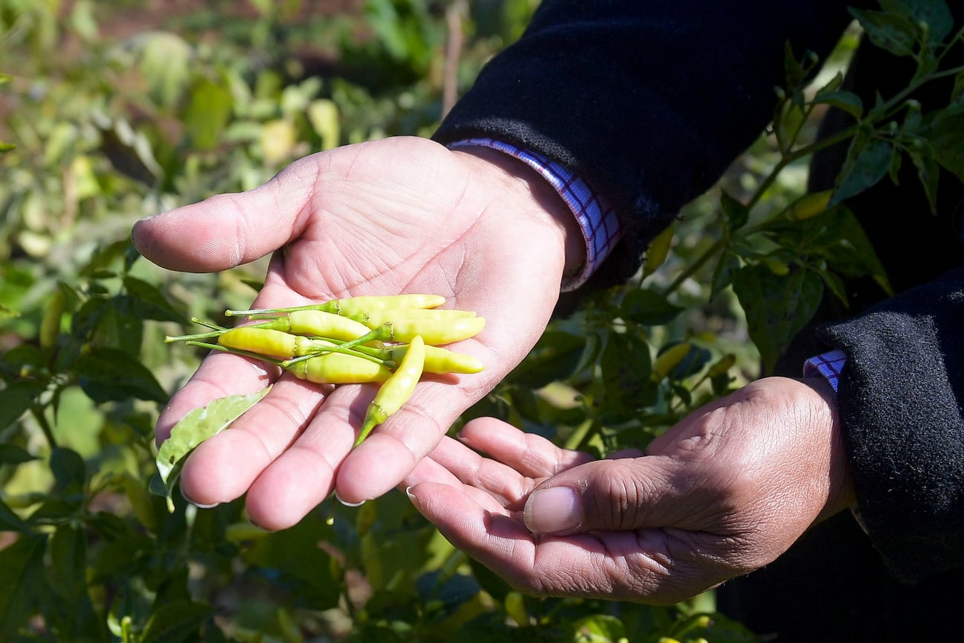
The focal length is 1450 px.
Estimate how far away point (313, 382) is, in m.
0.475
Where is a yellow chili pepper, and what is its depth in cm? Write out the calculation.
Location: (352, 305)
Opposite edges: (225, 312), (444, 298)
Size in pixels = √((444 - 225)² + (312 - 298)²) = 219 px
True size ≈ 7.5 cm
Depth = focal length · true size / size in pixels = 1450 · 7.5 / 219 = 49.7 cm
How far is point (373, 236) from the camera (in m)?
0.509
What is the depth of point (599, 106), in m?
0.512
